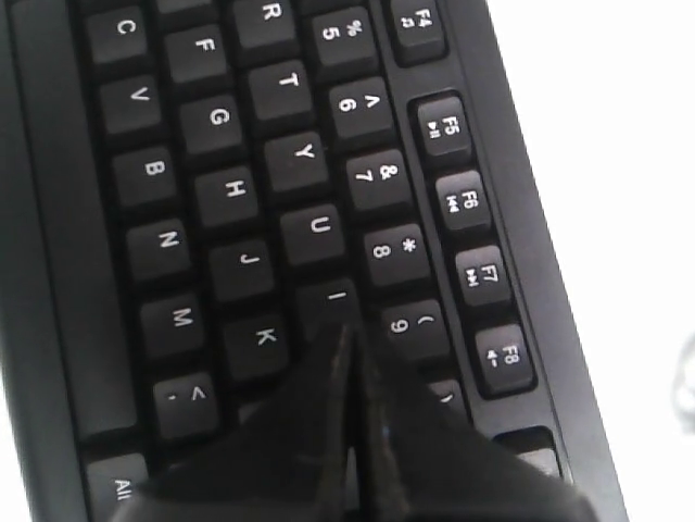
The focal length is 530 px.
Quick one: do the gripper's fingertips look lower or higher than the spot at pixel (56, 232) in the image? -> Lower.
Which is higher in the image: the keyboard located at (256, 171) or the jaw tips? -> The keyboard located at (256, 171).
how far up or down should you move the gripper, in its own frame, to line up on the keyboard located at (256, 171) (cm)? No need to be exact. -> Up 4cm.
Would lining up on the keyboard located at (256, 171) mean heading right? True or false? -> False.
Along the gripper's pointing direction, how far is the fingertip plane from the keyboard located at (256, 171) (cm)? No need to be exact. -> 4cm.
